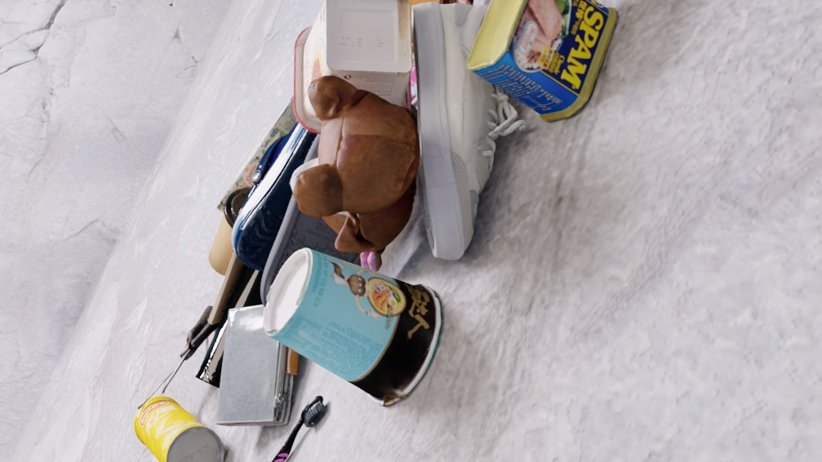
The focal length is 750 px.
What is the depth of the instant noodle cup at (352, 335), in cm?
63.0
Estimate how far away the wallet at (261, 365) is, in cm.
82.9
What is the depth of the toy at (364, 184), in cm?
65.5
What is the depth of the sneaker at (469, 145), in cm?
65.7
